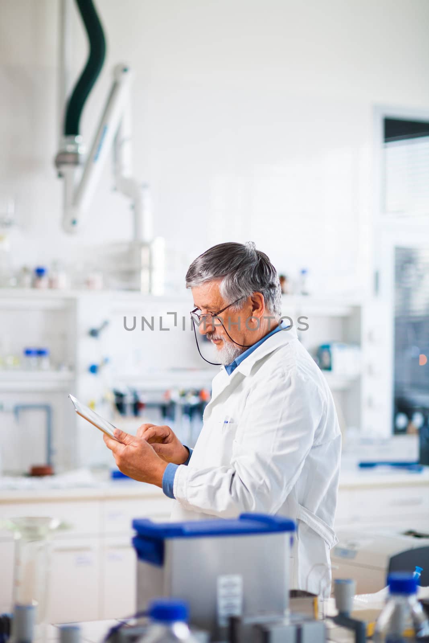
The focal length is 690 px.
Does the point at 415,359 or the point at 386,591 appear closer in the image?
the point at 386,591

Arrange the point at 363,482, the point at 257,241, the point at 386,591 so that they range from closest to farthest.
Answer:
the point at 386,591 → the point at 363,482 → the point at 257,241

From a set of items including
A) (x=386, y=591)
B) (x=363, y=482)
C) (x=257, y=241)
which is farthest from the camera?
(x=257, y=241)

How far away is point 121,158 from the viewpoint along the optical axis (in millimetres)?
3812

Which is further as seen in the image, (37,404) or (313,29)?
(313,29)

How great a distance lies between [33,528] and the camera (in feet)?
3.72

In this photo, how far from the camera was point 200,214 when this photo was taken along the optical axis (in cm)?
415

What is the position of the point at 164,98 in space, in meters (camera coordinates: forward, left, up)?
(4.10, 0.30, 1.32)

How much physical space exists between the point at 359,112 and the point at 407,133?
1.37ft

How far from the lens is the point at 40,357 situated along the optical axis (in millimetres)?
3727

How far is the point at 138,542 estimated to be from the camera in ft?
3.69

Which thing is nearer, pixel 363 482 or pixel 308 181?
pixel 363 482

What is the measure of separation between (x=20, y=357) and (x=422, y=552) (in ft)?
7.83

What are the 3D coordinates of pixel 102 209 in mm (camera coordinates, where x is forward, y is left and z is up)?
(3963, 638, 642)

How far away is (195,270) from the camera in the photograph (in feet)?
5.95

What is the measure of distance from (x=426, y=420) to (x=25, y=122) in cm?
310

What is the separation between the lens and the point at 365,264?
4.47 meters

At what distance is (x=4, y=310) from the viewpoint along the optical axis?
376 centimetres

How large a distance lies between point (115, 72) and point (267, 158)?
1.10 meters

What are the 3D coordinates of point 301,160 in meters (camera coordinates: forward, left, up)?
(4.38, -0.55, 1.01)

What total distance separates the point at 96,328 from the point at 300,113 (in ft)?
6.23

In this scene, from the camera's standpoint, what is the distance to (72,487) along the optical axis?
3.21m

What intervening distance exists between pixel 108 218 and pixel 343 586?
305 cm
